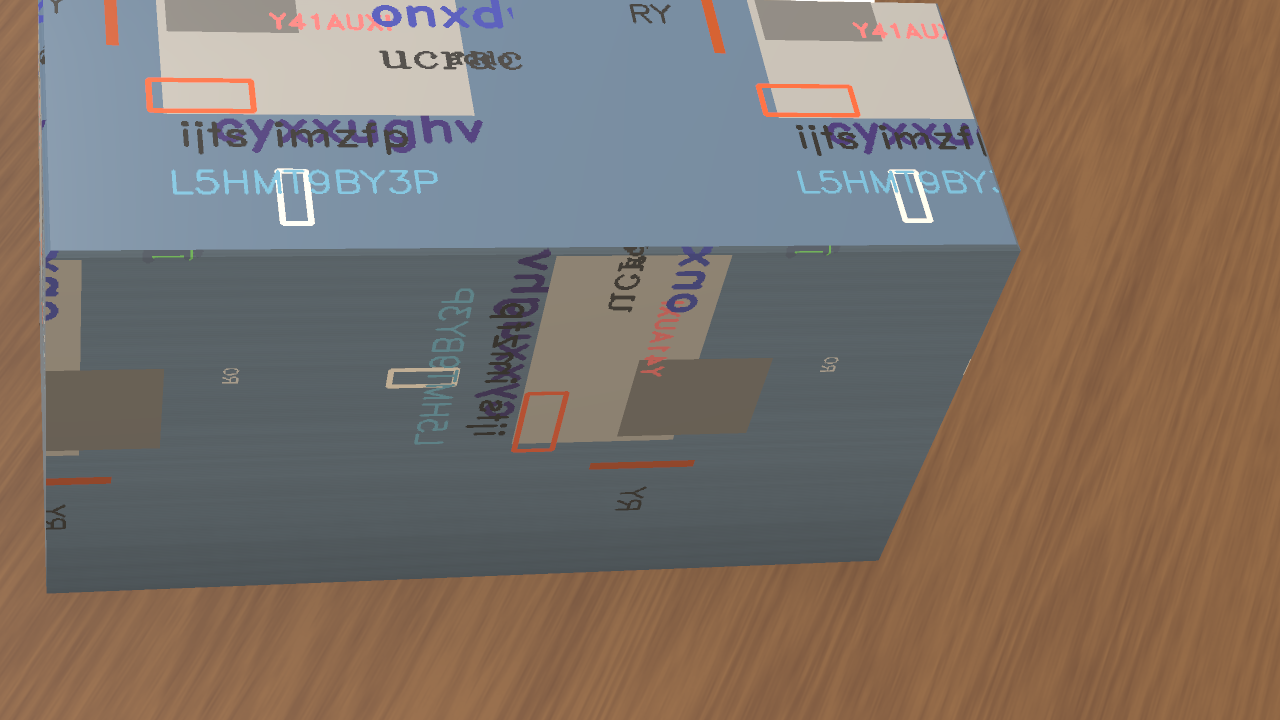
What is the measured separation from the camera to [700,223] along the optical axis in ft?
1.34

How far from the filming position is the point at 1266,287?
562 millimetres

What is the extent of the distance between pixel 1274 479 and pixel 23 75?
0.28 meters

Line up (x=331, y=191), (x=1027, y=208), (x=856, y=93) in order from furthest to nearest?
(x=1027, y=208)
(x=856, y=93)
(x=331, y=191)

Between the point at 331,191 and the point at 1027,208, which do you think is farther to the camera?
the point at 1027,208

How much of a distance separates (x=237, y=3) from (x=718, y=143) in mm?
85

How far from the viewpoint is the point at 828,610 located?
48.4 cm

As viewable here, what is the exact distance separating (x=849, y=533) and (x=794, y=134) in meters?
0.09

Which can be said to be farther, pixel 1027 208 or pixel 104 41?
pixel 1027 208

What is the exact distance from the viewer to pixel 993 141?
57.6 cm

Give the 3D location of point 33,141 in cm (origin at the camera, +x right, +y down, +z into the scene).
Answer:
(-12.8, -4.6, 52.2)

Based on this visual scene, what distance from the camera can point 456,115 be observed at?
415 millimetres

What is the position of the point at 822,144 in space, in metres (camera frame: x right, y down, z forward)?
(0.031, -0.037, 0.427)

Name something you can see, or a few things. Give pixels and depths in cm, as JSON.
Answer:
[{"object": "box", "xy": [497, 284], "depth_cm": 40.5}]

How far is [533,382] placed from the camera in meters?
0.43

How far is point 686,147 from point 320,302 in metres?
0.07

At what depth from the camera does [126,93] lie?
15.93 inches

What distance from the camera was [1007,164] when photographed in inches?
22.52
